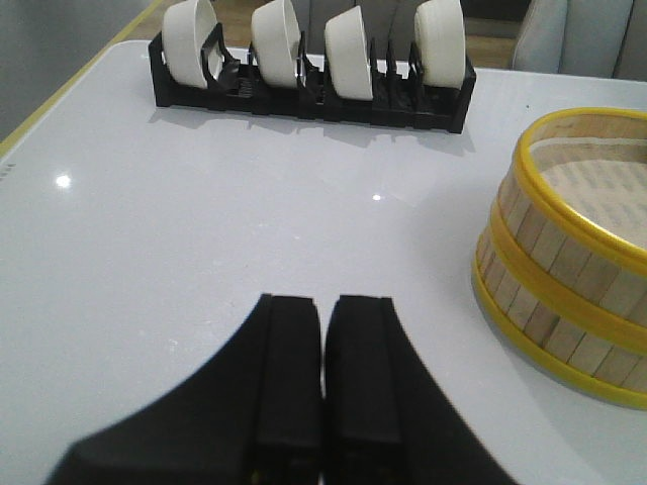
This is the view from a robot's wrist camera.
Could you estimate how far pixel (255, 171) is from the camera?
Answer:
Approx. 55.0 centimetres.
what depth is pixel (207, 47) at
Answer:
Approx. 64.1 centimetres.
Check whether the distance from the camera to pixel (37, 409) exceeds 10 centimetres. Answer yes or no.
Answer:
Yes.
what is distance of pixel (513, 78) to the camera
Answer:
Approx. 80.3 centimetres.
depth of pixel (228, 393)
Answer:
Approx. 7.8 centimetres.
Find the real distance, not the image one, between pixel (19, 372) and pixel (513, 78).
Answer:
Approx. 76.5 centimetres.
